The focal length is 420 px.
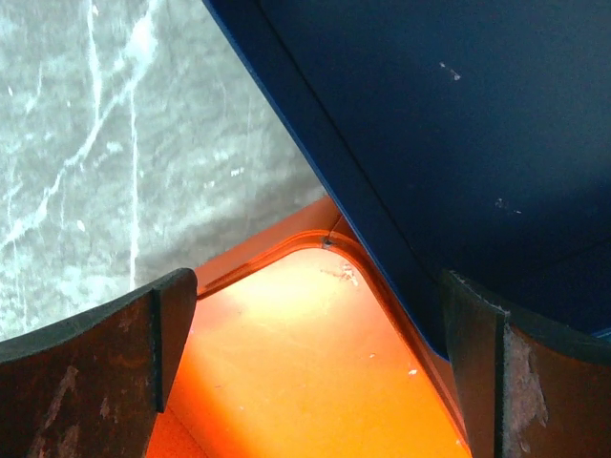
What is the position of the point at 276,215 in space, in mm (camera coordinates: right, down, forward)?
(-14, -7, 200)

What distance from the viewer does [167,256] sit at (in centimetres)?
22.7

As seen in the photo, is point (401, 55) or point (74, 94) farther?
point (74, 94)

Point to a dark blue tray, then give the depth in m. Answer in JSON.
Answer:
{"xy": [511, 114], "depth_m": 0.153}

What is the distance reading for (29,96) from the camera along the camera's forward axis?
21.6cm

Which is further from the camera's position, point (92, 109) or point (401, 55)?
point (92, 109)

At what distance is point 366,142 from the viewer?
0.563ft

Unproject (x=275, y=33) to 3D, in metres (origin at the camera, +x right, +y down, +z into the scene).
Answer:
(-0.012, -0.077, 0.163)

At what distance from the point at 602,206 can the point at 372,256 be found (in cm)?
9.7

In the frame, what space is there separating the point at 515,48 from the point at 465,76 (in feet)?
0.063

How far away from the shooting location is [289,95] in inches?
5.92

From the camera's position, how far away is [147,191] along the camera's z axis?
0.216m

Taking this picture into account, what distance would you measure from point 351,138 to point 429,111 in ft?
0.108

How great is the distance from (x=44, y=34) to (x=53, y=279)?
0.450 feet

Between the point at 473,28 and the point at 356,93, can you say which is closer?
the point at 473,28

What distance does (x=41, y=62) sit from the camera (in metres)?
0.207

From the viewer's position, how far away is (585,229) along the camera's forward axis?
0.160m

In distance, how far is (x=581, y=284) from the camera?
15.1 centimetres
